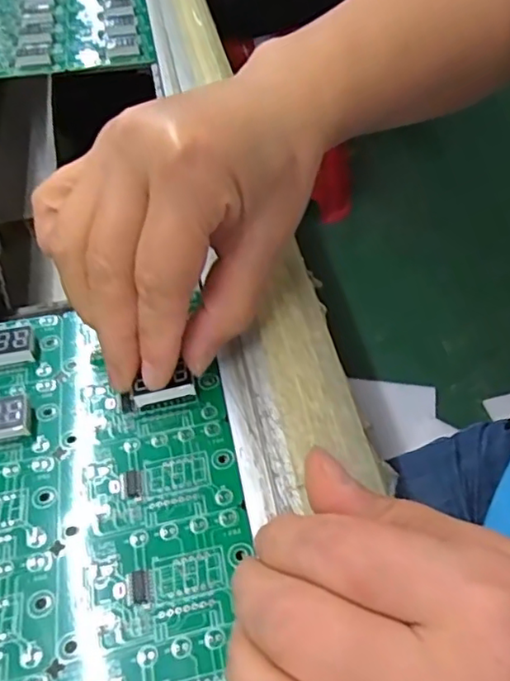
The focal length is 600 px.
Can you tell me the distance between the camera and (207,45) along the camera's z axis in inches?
17.00

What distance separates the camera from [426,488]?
39.5cm

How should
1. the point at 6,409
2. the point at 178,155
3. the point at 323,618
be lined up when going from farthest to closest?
the point at 6,409
the point at 178,155
the point at 323,618

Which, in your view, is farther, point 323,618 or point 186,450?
point 186,450

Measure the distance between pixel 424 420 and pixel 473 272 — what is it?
45.9cm

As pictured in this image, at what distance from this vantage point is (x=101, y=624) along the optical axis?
186 mm

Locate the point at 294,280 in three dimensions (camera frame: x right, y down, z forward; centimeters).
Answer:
(2.0, -2.7, 26.7)

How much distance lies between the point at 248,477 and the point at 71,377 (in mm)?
90

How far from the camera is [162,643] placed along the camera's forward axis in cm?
18.0

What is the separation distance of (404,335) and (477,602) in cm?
122.4

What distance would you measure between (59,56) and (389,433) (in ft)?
2.83

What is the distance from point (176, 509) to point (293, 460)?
0.143 ft

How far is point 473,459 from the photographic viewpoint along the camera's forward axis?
15.86 inches

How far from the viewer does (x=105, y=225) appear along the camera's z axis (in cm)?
20.7

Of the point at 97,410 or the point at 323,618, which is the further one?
the point at 97,410

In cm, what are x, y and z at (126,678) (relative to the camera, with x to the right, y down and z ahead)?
(-3.6, 9.8, 17.5)

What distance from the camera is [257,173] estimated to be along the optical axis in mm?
208

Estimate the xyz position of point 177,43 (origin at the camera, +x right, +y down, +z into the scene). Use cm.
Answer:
(-5.2, -21.1, 43.2)

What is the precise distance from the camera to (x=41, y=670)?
7.03 inches

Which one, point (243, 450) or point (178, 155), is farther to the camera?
point (243, 450)

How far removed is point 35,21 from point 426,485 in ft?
1.53

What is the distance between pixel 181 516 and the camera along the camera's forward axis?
0.21m

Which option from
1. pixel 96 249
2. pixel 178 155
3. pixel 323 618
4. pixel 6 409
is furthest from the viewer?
pixel 6 409
